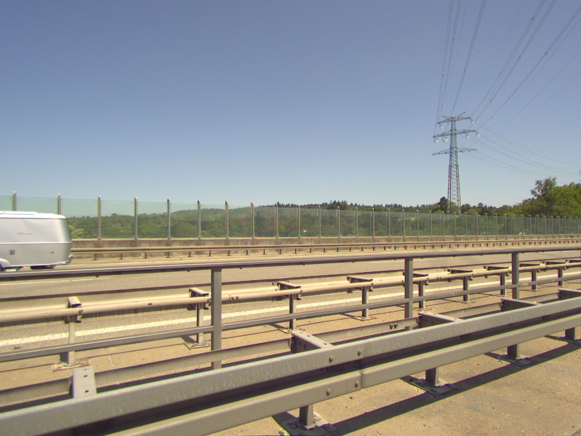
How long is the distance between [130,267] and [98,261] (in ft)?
4.30

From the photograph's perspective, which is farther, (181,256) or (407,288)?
(181,256)

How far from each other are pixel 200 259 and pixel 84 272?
697 cm

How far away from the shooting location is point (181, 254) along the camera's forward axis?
72.4 ft

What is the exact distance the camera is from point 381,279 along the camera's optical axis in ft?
18.8

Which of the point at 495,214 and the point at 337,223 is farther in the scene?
the point at 495,214

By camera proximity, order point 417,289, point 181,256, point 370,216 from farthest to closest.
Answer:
point 370,216, point 181,256, point 417,289

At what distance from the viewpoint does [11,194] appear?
18.6 metres

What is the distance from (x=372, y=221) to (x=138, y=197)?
1997 centimetres

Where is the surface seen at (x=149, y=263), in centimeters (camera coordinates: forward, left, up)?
(1724, 686, -211)

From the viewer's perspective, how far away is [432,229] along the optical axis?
36782 millimetres

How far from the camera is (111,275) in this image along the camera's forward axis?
39.4 feet

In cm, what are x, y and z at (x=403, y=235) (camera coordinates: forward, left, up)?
(3434, -1074, -162)

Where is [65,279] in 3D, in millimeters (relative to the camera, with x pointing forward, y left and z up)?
(10817, 6902, -1824)

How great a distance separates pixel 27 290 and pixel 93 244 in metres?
4.33

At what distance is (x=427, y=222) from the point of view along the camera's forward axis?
36891mm

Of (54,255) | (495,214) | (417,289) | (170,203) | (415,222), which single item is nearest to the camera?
(417,289)

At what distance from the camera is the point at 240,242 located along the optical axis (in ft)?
78.8

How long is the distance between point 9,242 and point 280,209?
1797 centimetres

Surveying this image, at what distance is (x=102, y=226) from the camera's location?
43.4 ft

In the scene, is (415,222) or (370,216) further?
(415,222)

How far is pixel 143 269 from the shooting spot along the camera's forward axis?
14162 millimetres

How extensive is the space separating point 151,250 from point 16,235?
1047 cm
